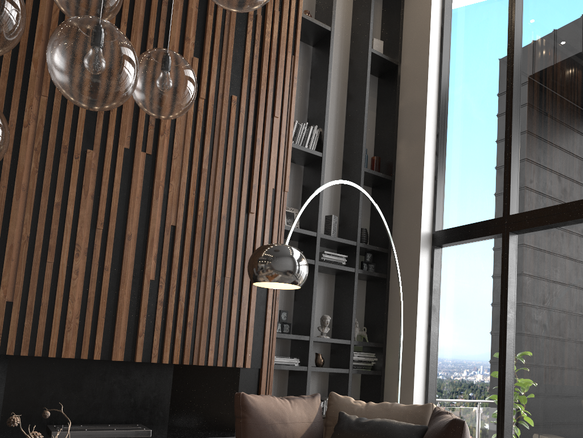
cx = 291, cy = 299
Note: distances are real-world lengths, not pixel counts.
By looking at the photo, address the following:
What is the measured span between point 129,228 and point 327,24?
319cm

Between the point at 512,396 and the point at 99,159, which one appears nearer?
the point at 99,159

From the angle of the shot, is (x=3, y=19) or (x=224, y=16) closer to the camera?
(x=3, y=19)

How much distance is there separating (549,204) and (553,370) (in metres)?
1.40

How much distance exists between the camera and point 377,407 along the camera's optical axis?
11.3 feet

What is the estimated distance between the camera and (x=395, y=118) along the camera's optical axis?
558 cm

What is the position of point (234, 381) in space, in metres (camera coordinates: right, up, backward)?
(-0.48, -0.69, -4.24)

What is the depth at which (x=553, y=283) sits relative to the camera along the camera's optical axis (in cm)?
413

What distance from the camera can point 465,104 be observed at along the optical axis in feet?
16.9

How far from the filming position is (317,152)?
16.3ft

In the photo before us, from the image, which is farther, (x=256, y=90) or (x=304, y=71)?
(x=304, y=71)

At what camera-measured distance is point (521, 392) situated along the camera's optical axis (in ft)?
14.0

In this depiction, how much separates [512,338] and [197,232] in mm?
2852

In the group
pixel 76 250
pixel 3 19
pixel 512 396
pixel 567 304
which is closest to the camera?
pixel 3 19

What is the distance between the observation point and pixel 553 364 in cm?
405

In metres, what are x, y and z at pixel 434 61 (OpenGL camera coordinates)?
(1.53, 2.55, -5.34)

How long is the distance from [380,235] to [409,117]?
4.33 ft

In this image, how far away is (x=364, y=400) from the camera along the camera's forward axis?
5.46 m

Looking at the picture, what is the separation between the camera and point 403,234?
5306 millimetres

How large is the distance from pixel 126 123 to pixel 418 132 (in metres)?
3.05

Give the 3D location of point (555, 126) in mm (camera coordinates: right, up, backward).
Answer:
(2268, 1488, -4283)

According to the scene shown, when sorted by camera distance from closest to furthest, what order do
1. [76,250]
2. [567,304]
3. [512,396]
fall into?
[76,250]
[567,304]
[512,396]

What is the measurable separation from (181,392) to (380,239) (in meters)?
2.73
